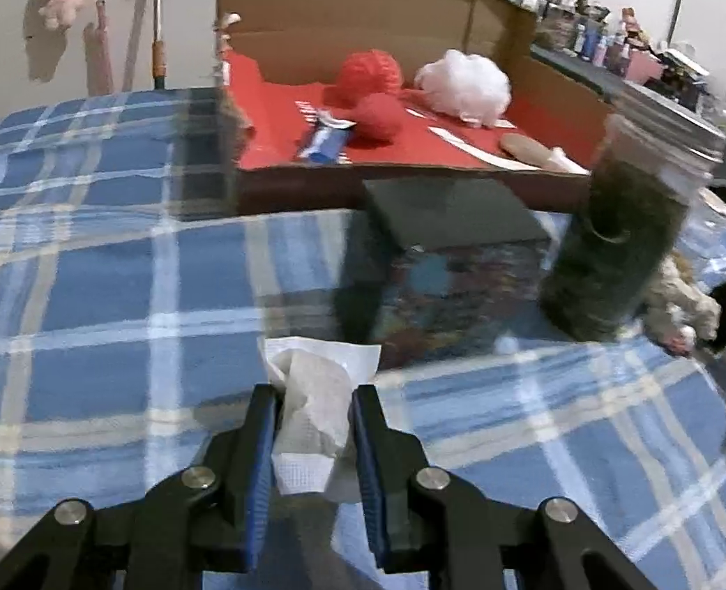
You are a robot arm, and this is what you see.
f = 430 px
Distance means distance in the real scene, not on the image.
pixel [494, 250] distance from pixel [176, 224] - 16.4 cm.
pixel [176, 224] depth value - 21.3 cm.
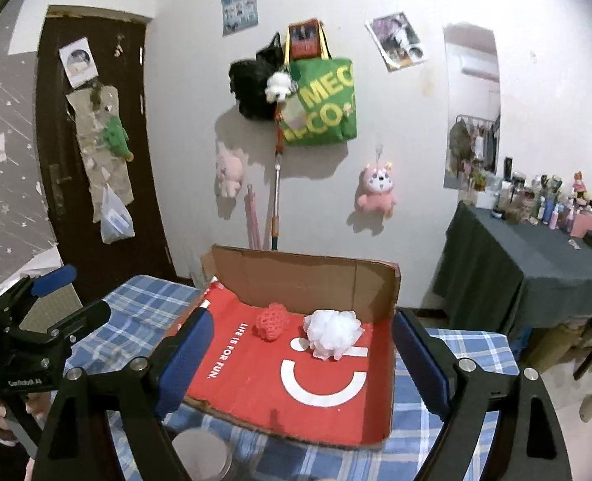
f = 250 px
pixel [311, 403] distance from pixel [382, 60] - 126.8 cm.
pixel [427, 280] depth value - 129.9 cm.
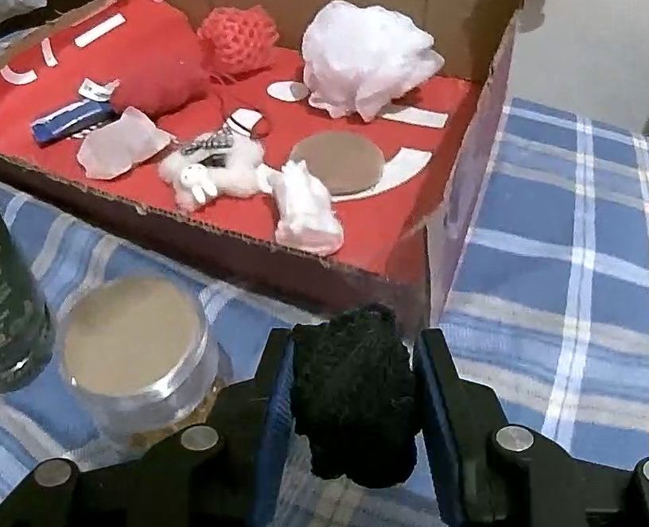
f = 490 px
pixel [619, 44] distance from pixel [620, 168] - 95.6 cm.
pixel [529, 113] depth value - 33.9 cm.
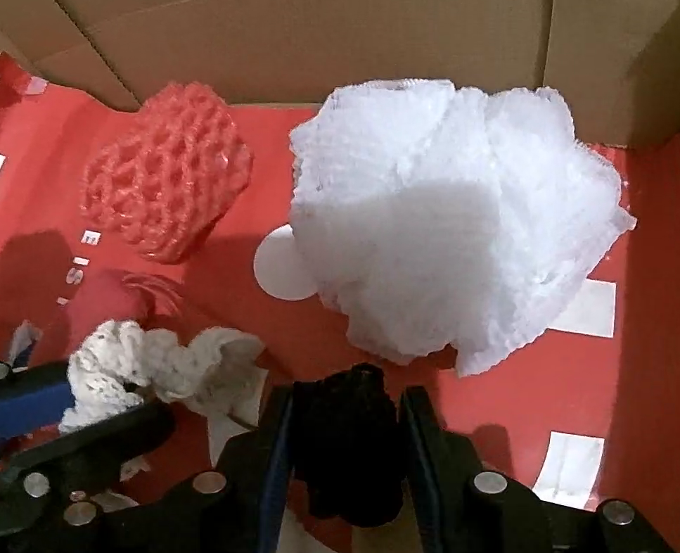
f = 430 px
pixel [601, 167] distance from pixel [237, 404] - 13.0 cm.
pixel [560, 67] depth value - 12.8 cm.
